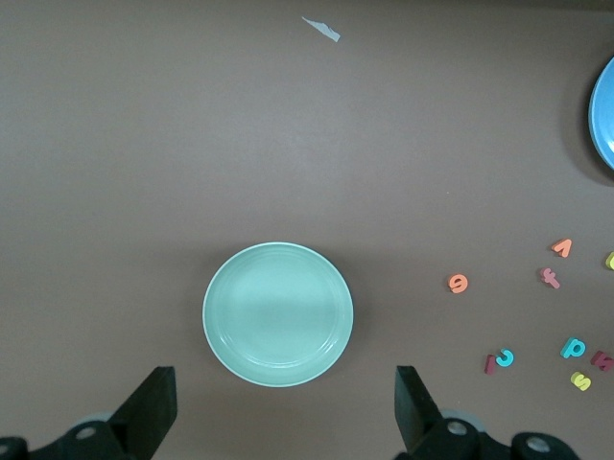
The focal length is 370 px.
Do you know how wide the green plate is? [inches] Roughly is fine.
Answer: 8 inches
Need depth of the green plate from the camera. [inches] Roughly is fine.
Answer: 20 inches
